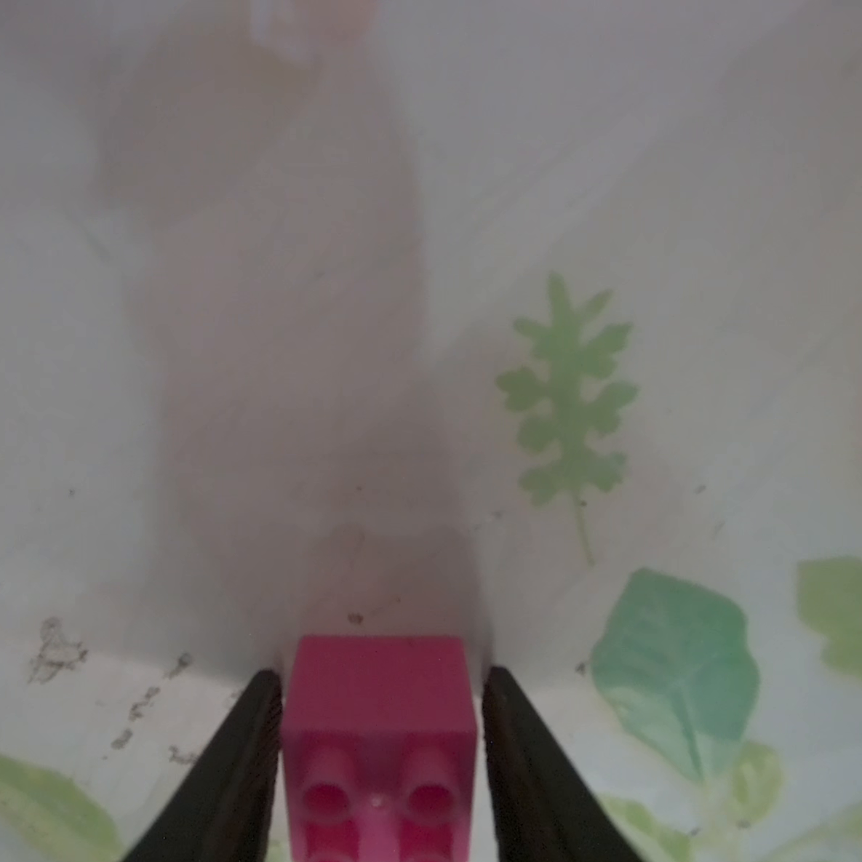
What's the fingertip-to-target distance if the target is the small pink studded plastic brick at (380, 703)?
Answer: It's 0.013 meters.
